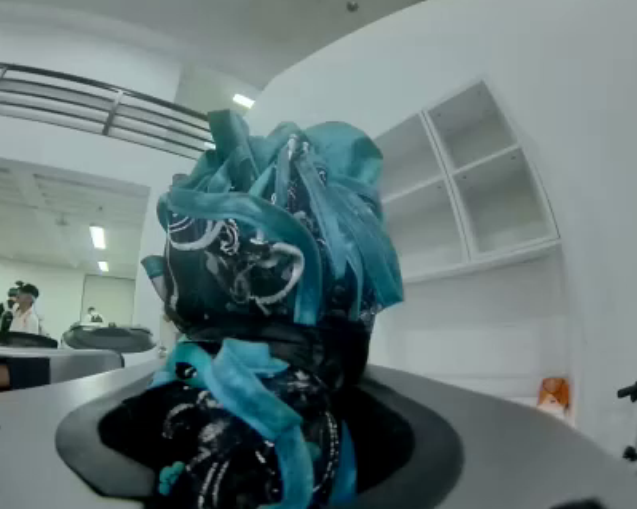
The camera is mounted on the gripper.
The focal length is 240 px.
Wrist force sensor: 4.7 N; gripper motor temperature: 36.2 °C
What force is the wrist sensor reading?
4.7 N
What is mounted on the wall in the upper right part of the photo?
It is a white shelf unit with open compartments.
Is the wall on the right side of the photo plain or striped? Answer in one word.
Plain
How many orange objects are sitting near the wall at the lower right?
Just one
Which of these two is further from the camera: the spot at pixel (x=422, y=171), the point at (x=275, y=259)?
the spot at pixel (x=422, y=171)
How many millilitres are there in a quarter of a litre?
250 millilitres
